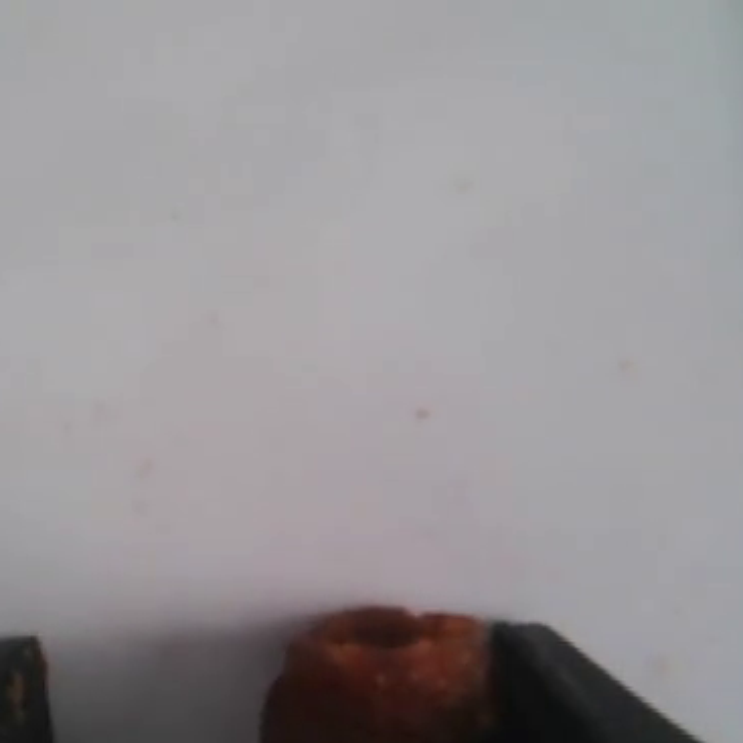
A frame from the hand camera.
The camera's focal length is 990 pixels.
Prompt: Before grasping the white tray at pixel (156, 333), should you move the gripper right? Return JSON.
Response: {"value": false}

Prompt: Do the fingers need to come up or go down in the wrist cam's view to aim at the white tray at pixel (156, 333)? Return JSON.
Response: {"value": "up"}

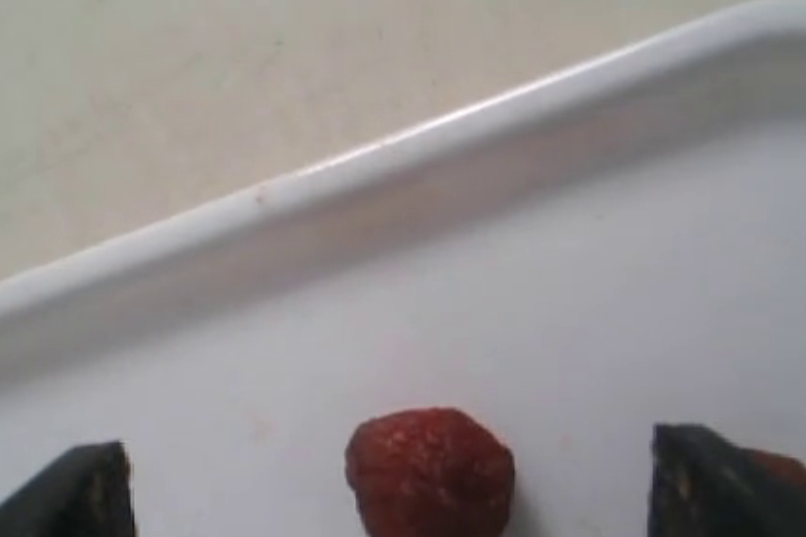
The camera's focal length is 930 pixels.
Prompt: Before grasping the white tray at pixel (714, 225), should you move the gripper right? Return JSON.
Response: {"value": true}

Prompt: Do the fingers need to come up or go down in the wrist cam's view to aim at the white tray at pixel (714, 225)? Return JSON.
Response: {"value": "up"}

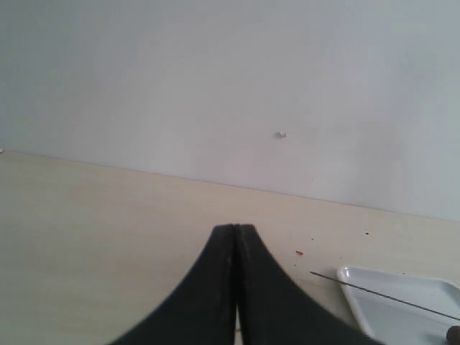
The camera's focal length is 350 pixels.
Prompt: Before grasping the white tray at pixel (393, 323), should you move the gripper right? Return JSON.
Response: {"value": true}

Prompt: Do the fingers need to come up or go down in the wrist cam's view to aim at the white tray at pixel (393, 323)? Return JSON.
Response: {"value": "down"}

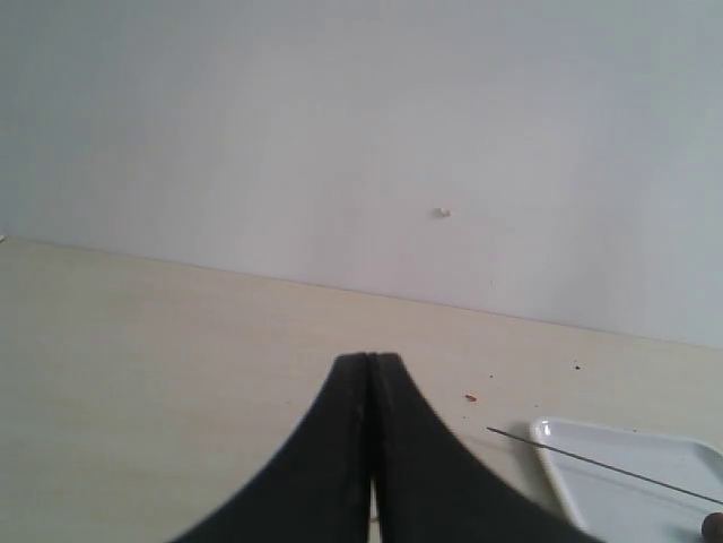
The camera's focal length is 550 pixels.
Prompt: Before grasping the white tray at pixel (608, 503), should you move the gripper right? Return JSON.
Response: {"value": true}

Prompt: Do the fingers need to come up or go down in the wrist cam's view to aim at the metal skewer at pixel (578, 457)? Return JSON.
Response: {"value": "down"}

